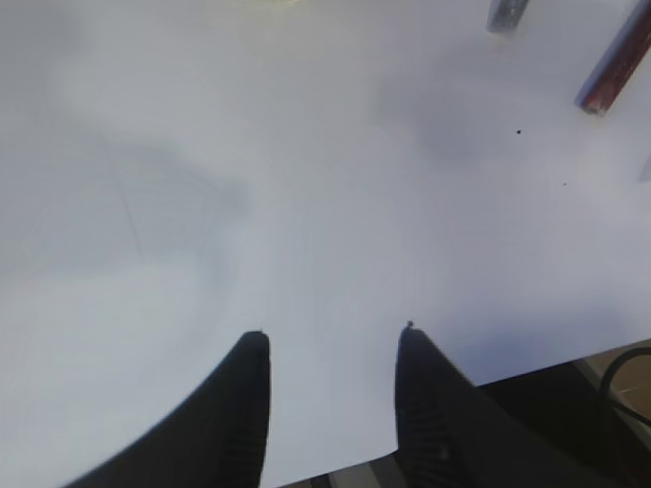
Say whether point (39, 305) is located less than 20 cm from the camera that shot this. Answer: No
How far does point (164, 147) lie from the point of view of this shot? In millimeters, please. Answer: 281 mm
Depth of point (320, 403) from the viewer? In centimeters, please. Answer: 30.2 cm
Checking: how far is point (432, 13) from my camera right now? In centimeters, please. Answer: 29.2 cm
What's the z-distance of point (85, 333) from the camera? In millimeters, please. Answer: 284 mm
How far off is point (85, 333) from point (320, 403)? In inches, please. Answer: 5.3 in
